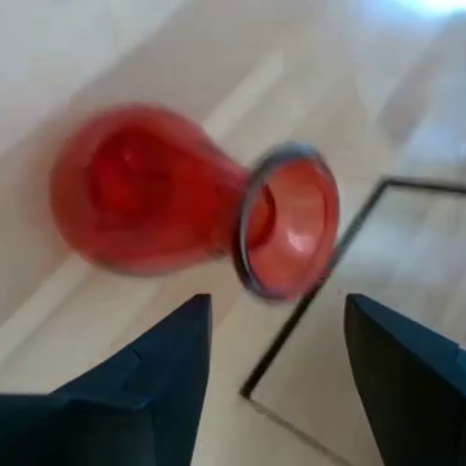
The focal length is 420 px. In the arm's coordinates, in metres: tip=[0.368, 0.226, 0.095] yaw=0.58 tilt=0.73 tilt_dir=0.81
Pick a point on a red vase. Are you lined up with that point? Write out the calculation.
Red vase: pixel (170, 206)
Going straight down, the gripper lands at: (260, 304)
Error right in the image: about -0.003 m
Error up in the image: about 0.023 m
Image right, in the arm's axes = (cos(yaw), sin(yaw)) = (cos(0.58), sin(0.58)) = (0.836, 0.548)
Image up, in the arm's axes = (-sin(yaw), cos(yaw)) = (-0.548, 0.836)
Move = error right * image right + error up * image up = -0.003 * (0.836, 0.548) + 0.023 * (-0.548, 0.836) = (-0.015, 0.018) m
Target = tip + move = (0.368, 0.226) + (-0.015, 0.018) = (0.353, 0.244) m
Length of the move = sqrt((-0.015)^2 + 0.018^2) = 0.023 m
Lined up (within 0.02 m)? 0.023 >= 0.02, so no
